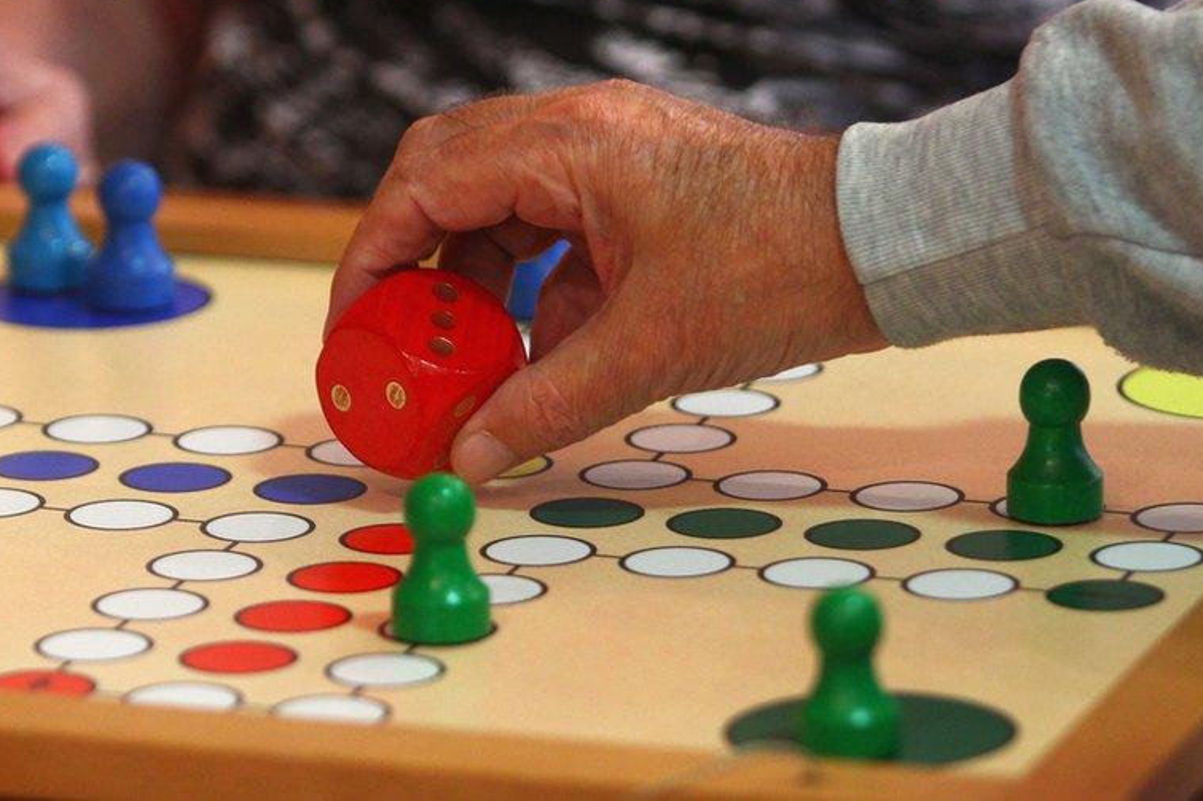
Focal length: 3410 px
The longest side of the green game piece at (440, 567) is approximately thirty-seven millimetres.
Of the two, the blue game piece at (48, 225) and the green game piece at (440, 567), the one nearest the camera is the green game piece.
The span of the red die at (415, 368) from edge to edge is fifty-one millimetres.
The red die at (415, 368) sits eight hundred twenty millimetres from the camera.
